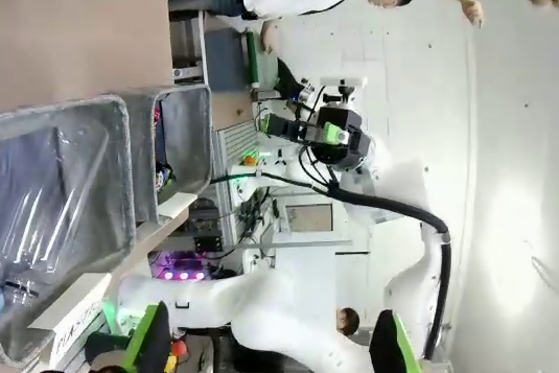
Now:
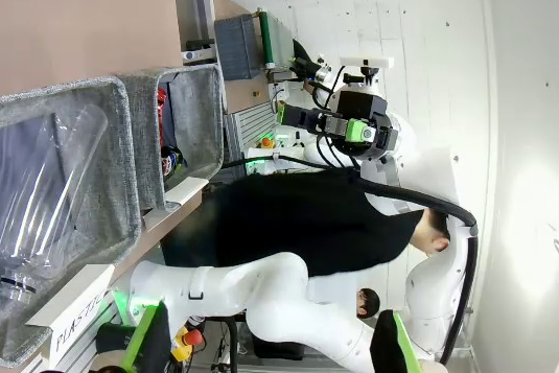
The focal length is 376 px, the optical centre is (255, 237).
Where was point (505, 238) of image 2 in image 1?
[483, 256]
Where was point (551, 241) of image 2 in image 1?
[528, 258]
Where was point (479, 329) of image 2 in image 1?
[457, 344]
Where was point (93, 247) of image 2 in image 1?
[89, 256]
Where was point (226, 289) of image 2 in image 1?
[212, 300]
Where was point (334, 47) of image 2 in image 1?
[318, 68]
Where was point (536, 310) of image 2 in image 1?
[514, 324]
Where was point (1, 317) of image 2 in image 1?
[5, 319]
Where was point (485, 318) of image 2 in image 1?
[463, 332]
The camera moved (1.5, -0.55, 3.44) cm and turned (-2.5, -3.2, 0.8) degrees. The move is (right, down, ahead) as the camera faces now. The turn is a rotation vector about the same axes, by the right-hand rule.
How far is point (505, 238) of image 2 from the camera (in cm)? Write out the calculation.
Same point in image 1: (483, 256)
Lens distortion: too large to triangulate
Estimated depth ≈ 322.2 cm
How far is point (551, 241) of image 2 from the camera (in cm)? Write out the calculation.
Same point in image 1: (528, 258)
Lens distortion: too large to triangulate
Estimated depth ≈ 242.8 cm
